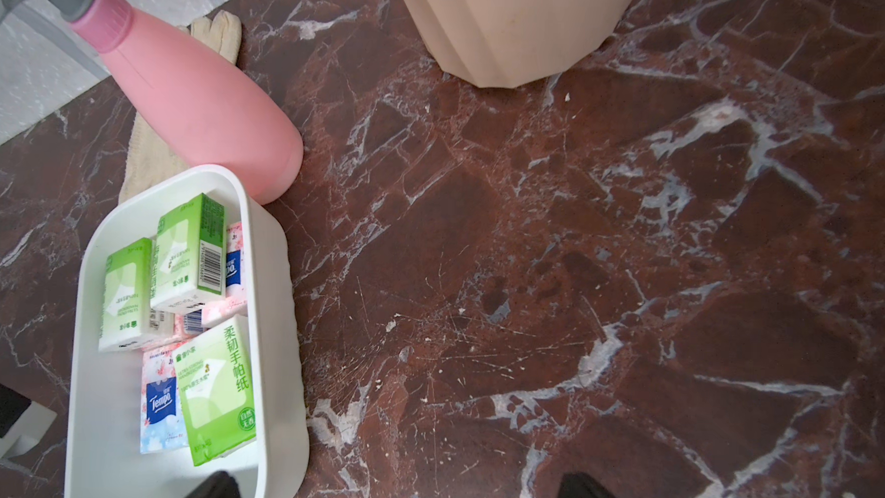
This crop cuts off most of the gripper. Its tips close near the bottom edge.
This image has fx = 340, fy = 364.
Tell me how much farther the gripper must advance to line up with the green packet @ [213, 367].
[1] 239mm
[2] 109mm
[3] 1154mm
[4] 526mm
[2]

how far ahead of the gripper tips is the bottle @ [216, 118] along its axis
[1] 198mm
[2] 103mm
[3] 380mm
[1]

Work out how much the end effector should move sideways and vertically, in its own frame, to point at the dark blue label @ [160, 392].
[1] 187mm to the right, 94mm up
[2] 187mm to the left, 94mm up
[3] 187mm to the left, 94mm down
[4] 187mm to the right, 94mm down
[3]

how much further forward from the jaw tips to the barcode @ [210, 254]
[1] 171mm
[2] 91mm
[1]

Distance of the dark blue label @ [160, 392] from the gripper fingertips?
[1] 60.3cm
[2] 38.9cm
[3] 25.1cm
[3]

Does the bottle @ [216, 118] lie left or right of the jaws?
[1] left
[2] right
[1]

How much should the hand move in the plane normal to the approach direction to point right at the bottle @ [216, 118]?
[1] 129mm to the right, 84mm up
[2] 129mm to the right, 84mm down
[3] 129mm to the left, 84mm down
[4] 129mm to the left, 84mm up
[4]

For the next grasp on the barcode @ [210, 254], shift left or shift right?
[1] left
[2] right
[1]

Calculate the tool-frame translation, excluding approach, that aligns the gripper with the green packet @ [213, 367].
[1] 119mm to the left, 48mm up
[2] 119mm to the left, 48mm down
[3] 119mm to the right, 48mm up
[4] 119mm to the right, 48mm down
[2]

